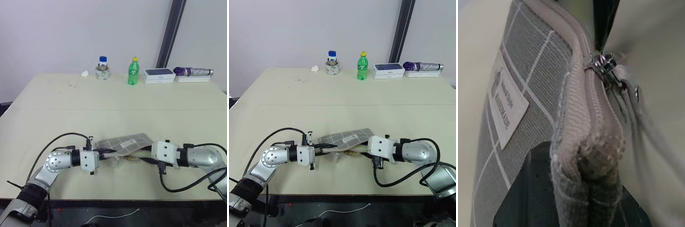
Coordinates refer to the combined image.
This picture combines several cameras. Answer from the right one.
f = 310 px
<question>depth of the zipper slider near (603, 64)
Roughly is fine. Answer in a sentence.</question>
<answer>The distance from the camera to the zipper slider near (603, 64) is 9cm.</answer>
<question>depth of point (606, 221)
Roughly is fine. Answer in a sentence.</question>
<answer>The distance from the camera to point (606, 221) is 6cm.</answer>
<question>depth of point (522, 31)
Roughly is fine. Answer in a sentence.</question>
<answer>The distance from the camera to point (522, 31) is 15cm.</answer>
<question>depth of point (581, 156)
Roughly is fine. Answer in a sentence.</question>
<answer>The distance from the camera to point (581, 156) is 6cm.</answer>
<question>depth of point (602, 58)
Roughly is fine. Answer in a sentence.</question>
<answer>The distance from the camera to point (602, 58) is 9cm.</answer>
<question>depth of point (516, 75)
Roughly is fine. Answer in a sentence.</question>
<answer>The distance from the camera to point (516, 75) is 14cm.</answer>
